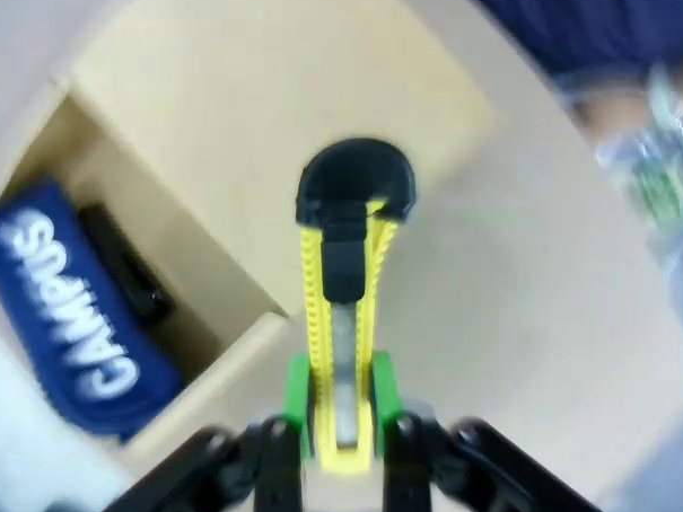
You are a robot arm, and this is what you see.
**How far is the yellow-and-black utility knife at (343,310) from me, looking through this camera?**
I'd estimate 13.9 cm.

**How far off is the point at (326,320) from whoever took this picture?**
The point at (326,320) sits about 14.2 cm away.

**Is the point at (431,115) nearer to the camera than the point at (304,421), or the other way round?**
I'd say the point at (304,421).

**Between the point at (357,206) and the point at (215,256), what's closest to the camera?**
Should be the point at (357,206).

**From the camera, how far is the point at (138,53)?**
I'd say 22.4 cm.

**The point at (164,53) and the yellow-and-black utility knife at (343,310): distance?**
Just about 20.9 cm.

